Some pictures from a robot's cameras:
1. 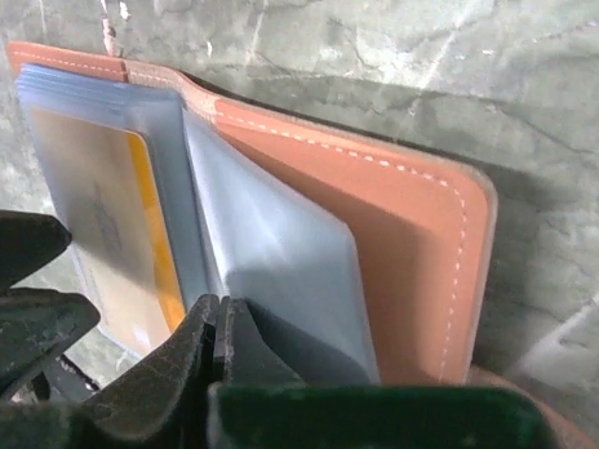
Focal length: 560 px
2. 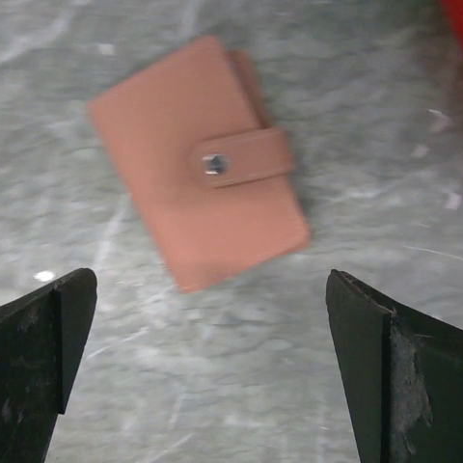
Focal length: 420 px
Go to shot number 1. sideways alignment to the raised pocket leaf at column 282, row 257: Right by 0.013m
